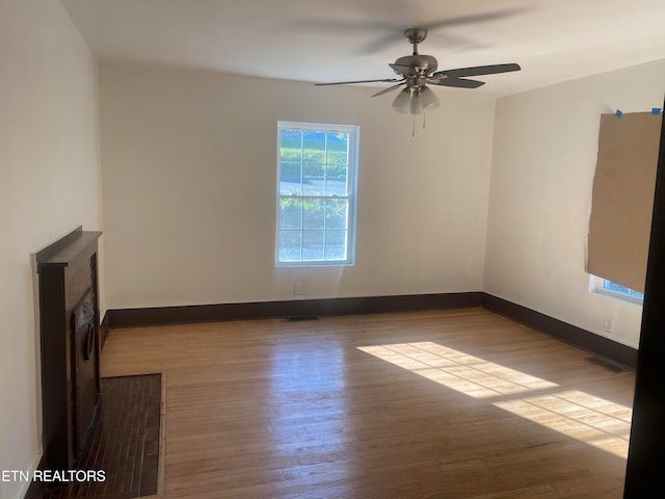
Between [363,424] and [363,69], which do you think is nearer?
[363,424]

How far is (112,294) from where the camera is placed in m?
4.76

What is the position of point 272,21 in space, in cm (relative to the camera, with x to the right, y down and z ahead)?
(-38, -145, 310)

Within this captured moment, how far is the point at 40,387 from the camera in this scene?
2.26 m

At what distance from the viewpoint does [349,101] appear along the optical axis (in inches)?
204

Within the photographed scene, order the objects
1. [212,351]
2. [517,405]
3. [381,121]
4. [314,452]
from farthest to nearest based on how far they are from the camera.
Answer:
[381,121] → [212,351] → [517,405] → [314,452]

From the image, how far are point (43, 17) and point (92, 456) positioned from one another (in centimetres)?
229

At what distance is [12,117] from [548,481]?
2.98m

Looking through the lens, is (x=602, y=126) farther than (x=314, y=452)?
Yes

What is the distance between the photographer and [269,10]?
2.91 meters

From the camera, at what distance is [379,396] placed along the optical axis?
134 inches

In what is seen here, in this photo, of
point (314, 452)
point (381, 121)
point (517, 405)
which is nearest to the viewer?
point (314, 452)

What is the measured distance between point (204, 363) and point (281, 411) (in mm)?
1044

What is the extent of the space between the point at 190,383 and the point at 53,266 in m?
1.61

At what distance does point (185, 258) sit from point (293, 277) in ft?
3.73

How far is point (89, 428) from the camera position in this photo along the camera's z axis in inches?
109

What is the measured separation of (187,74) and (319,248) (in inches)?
86.9

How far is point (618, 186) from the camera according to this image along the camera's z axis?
406cm

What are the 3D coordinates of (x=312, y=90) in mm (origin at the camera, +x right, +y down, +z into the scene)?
(-210, -1643, 5055)

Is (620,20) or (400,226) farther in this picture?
(400,226)

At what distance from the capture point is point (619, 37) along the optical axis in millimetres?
3295

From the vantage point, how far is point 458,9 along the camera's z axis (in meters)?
2.85

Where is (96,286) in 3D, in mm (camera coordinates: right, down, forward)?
(-1493, 233, 3078)
